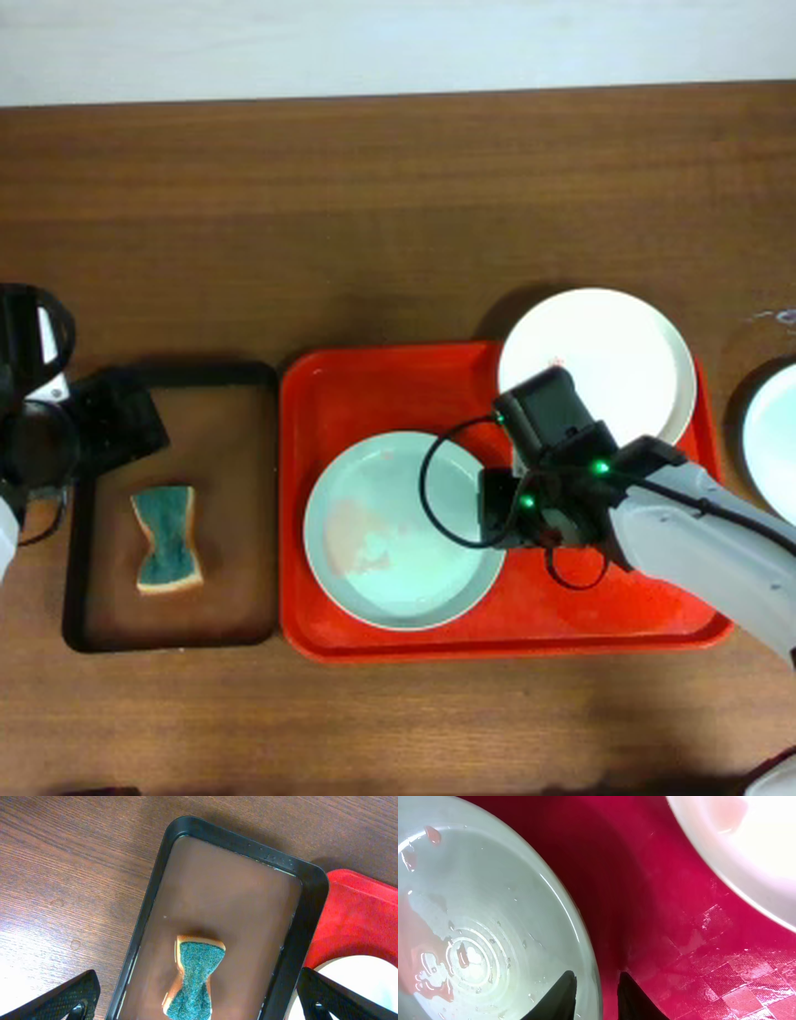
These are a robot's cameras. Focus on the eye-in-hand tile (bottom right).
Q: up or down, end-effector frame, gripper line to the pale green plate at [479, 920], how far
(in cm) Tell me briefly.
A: Approximately 1.5 cm up.
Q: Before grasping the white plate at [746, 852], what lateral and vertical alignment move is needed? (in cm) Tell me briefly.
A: Adjust 5.7 cm to the right and 5.9 cm up.
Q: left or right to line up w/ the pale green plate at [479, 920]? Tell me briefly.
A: That's left.
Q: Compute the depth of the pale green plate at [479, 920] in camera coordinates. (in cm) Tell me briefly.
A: The pale green plate at [479, 920] sits about 11.8 cm away.
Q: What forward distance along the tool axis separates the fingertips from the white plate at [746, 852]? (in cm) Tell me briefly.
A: Approx. 0.6 cm.
